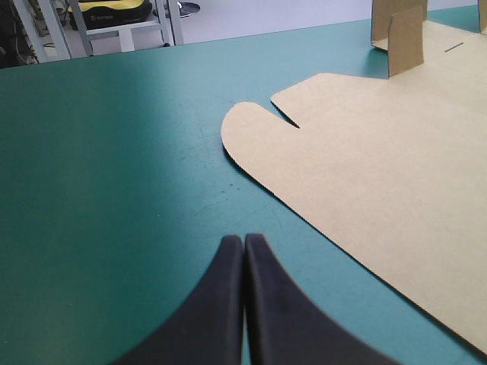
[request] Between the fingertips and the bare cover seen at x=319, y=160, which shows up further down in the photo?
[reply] the fingertips
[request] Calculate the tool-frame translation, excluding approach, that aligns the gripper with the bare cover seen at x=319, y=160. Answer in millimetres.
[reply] right: 90 millimetres; down: 73 millimetres
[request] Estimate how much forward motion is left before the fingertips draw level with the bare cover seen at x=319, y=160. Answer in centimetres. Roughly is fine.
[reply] 29 centimetres
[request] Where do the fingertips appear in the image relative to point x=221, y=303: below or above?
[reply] above
